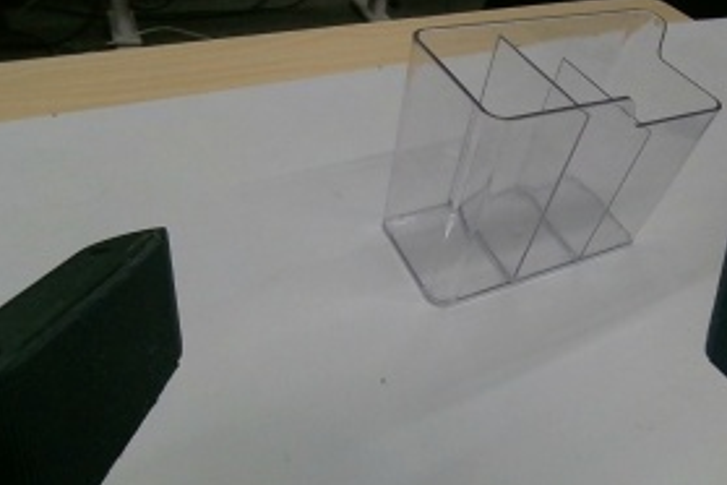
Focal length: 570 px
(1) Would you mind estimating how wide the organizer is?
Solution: 13.3 centimetres
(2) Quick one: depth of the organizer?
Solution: 19.1 centimetres
